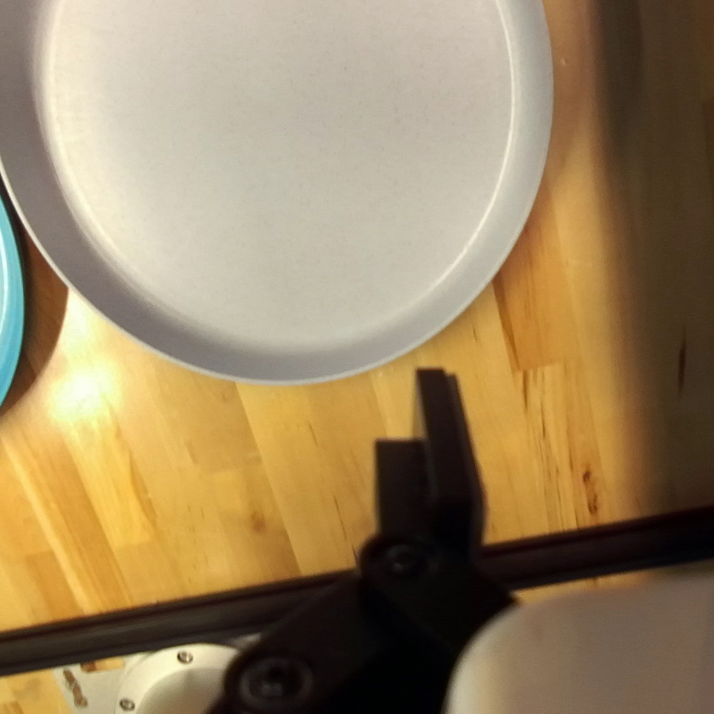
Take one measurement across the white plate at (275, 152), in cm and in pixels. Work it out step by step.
True size ≈ 24.3 cm
Edges: (10, 191), (535, 191)
Size in the image = 535 - 10 = 525 px
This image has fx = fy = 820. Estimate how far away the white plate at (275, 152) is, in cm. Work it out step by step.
Depth = focal length × true size / size in the image = 820 × 24.3 / 525 = 38.0 cm
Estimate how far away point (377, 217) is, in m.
0.392
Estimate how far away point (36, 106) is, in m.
0.386
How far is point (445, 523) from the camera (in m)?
0.108
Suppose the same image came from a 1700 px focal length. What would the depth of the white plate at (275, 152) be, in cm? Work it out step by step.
Depth = focal length × true size / size in the image = 1700 × 24.3 / 525 = 78.7 cm
